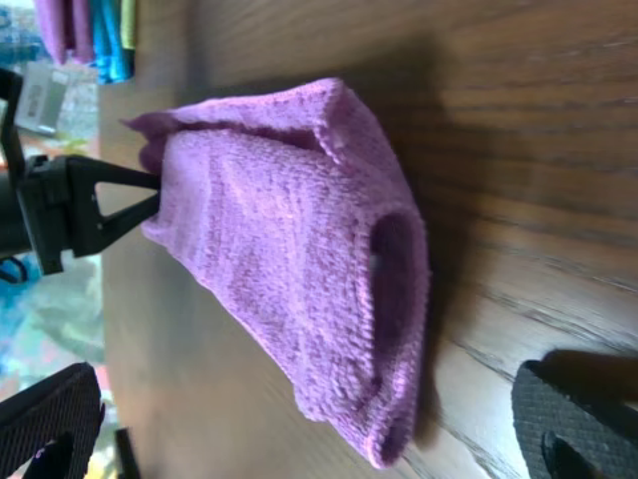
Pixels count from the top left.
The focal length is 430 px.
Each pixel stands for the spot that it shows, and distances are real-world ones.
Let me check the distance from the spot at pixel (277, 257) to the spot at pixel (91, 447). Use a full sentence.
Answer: The actual distance between the spot at pixel (277, 257) and the spot at pixel (91, 447) is close to 94 millimeters.
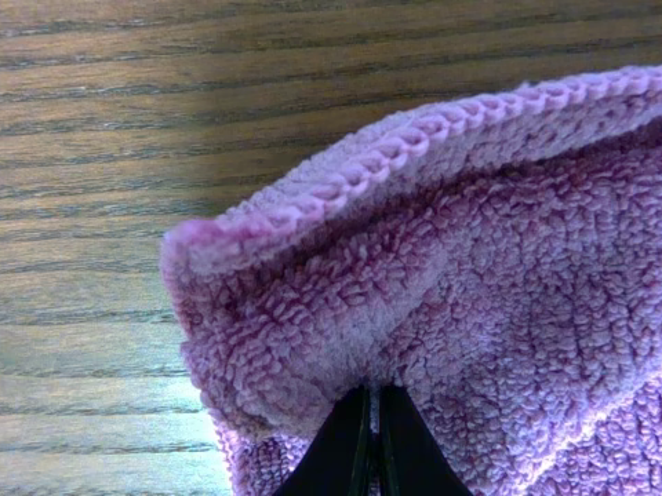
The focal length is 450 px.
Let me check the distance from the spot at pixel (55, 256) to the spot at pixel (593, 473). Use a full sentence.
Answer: The actual distance between the spot at pixel (55, 256) and the spot at pixel (593, 473) is close to 123 millimeters.
